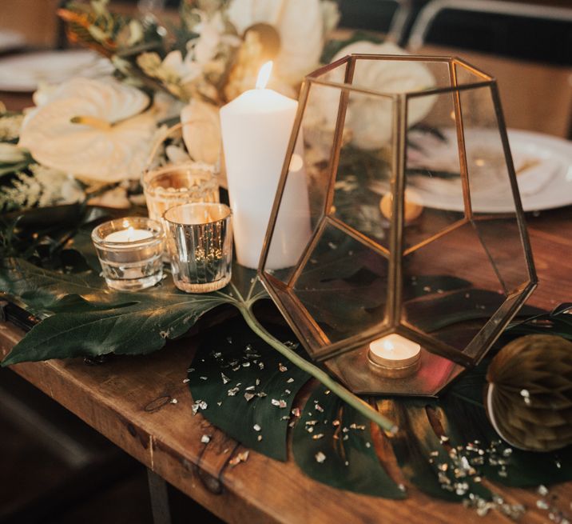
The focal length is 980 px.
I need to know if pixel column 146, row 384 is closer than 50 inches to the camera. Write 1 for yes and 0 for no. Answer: 1
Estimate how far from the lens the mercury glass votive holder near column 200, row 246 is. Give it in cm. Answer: 76.7 centimetres
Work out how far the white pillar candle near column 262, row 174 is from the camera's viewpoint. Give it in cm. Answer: 80.9 centimetres
